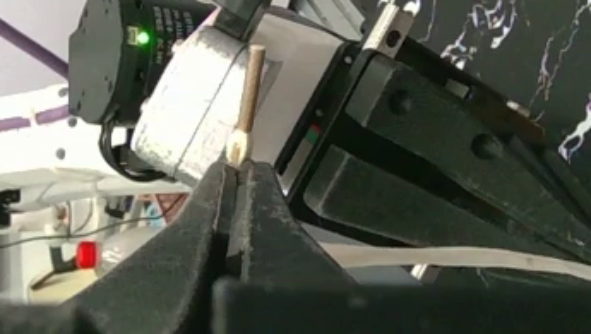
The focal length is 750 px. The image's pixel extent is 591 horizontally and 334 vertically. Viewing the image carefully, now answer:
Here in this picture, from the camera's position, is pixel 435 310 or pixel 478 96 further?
pixel 478 96

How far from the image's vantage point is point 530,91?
526 millimetres

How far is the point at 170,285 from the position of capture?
3.29 inches

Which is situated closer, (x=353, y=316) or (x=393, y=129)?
(x=353, y=316)

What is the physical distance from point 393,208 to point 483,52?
36.4 cm

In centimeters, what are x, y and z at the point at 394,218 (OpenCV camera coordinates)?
(3.1, 1.6, 24.1)

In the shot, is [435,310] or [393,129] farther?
[393,129]

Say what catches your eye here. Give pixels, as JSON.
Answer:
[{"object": "lace", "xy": [578, 273]}]

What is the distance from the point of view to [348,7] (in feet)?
2.50

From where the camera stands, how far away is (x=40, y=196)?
523mm

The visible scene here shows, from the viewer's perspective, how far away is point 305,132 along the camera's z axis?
0.803ft

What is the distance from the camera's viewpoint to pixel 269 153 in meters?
0.24

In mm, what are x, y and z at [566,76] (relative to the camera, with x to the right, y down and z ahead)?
(180, -61, 495)

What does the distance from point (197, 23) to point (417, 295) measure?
0.26 meters

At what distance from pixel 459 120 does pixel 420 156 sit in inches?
0.67

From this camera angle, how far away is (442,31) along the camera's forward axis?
24.18 inches

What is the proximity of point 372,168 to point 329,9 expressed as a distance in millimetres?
589

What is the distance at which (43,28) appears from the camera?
2.587ft
